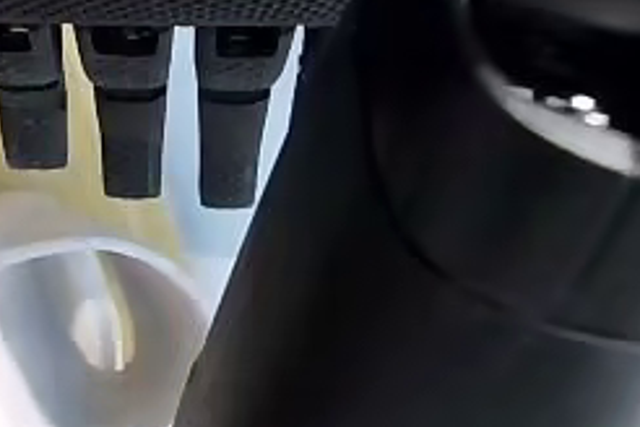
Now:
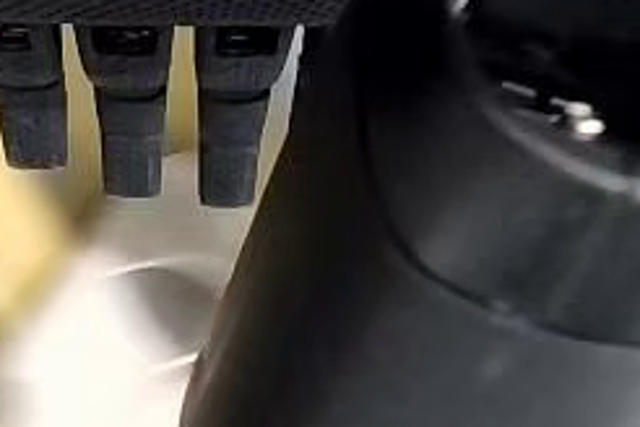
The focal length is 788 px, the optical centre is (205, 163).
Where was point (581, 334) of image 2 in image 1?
on the gripper
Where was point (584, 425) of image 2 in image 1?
on the gripper
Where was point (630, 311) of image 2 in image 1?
on the gripper
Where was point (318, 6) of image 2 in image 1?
on the gripper
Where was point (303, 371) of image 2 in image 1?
on the gripper
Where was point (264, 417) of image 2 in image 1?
on the gripper
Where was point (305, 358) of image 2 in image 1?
on the gripper
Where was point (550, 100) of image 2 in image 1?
on the gripper
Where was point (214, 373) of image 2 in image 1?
on the gripper
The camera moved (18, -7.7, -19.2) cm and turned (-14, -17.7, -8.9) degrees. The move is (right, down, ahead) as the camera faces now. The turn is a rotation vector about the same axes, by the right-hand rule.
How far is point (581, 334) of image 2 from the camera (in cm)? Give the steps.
Same point in image 1: it moves with the camera, so can't triangulate
Depth by eye ≈ 6.1 cm
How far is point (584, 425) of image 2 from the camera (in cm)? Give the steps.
Same point in image 1: it moves with the camera, so can't triangulate
Depth by eye ≈ 6.7 cm
